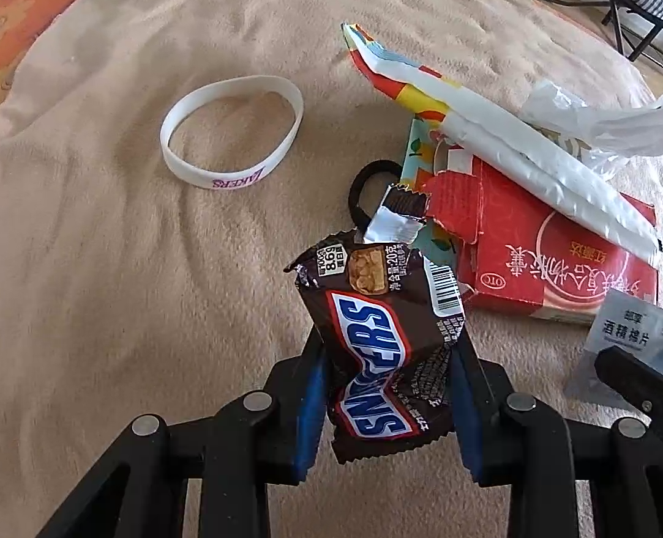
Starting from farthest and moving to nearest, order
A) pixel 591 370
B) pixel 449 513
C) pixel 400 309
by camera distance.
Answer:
pixel 591 370 > pixel 449 513 > pixel 400 309

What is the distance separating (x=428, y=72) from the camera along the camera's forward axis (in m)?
0.156

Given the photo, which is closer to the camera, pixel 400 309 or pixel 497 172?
pixel 400 309

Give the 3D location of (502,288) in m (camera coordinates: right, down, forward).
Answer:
(0.069, 0.009, 0.142)

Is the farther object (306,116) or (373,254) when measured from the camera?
(306,116)

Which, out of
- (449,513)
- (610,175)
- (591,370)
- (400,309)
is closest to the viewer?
(400,309)

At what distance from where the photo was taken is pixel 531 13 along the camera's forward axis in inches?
11.57

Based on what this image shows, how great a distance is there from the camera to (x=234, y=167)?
162mm

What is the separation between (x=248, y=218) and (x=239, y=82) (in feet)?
0.257

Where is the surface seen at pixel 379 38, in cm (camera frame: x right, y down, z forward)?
(2.8, -15.3, 21.6)

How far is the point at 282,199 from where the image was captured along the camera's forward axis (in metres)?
0.161

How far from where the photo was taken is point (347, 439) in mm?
106

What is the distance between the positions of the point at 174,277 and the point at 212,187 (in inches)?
1.64

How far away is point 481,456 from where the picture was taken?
6.4 cm

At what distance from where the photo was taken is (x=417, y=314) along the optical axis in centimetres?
10.0

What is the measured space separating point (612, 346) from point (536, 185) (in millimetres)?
86

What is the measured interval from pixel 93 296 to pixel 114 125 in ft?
0.288

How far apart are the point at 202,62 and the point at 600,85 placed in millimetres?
354

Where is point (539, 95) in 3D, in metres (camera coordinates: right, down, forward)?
(0.114, -0.096, 0.170)

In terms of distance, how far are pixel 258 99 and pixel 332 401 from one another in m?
0.150

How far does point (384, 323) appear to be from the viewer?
98 mm

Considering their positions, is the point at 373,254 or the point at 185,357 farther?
the point at 185,357

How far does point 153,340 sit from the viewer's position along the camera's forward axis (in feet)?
0.433
